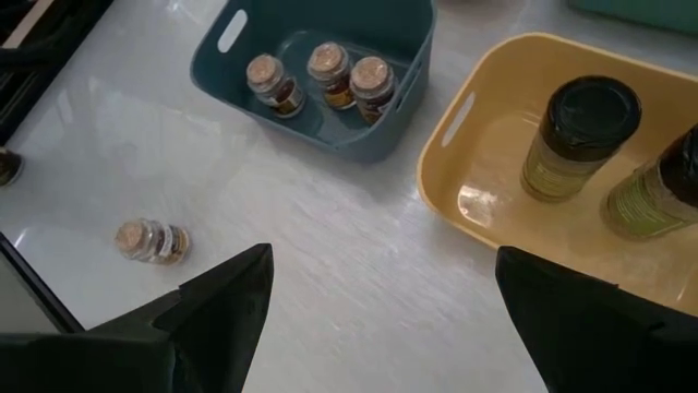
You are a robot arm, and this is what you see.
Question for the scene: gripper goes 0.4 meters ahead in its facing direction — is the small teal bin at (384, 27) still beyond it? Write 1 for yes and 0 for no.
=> 0
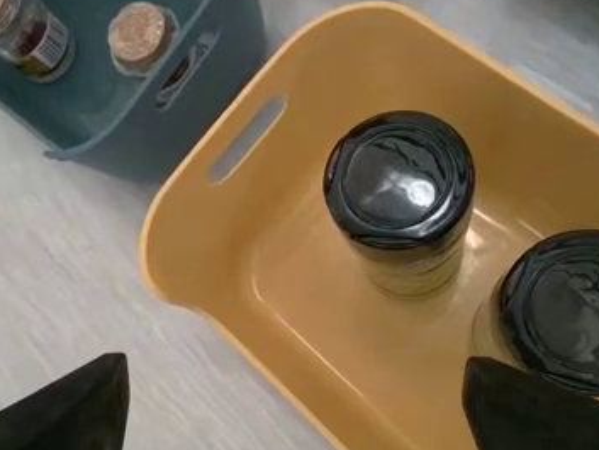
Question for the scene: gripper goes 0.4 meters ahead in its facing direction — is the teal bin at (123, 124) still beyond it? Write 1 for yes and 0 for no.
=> 0
